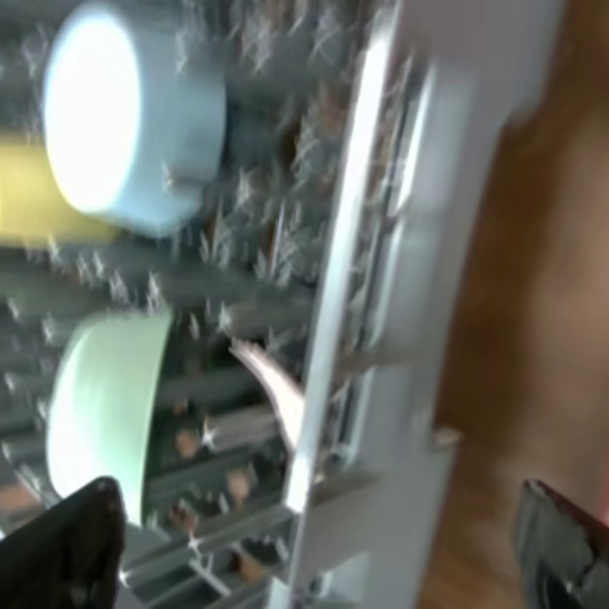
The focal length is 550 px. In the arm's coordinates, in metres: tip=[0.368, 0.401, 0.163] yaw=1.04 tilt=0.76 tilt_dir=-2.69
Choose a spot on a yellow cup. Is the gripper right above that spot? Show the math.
Yellow cup: at (9, 210)
Spot straight below the gripper: (572, 377)
Offset right in the image: about -0.273 m
Offset up in the image: about 0.078 m
Image right, in the arm's axes = (cos(yaw), sin(yaw)) = (cos(1.04), sin(1.04)) = (0.506, 0.862)
Image up, in the arm's axes = (-sin(yaw), cos(yaw)) = (-0.862, 0.506)
Move = offset right * image right + offset up * image up = -0.273 * (0.506, 0.862) + 0.078 * (-0.862, 0.506) = (-0.205, -0.196) m
New position = tip + move = (0.368, 0.401) + (-0.205, -0.196) = (0.163, 0.205) m
Distance to move = sqrt((-0.205)^2 + (-0.196)^2) = 0.284 m
Lined up (within 0.02 m)? 0.284 >= 0.02, so no
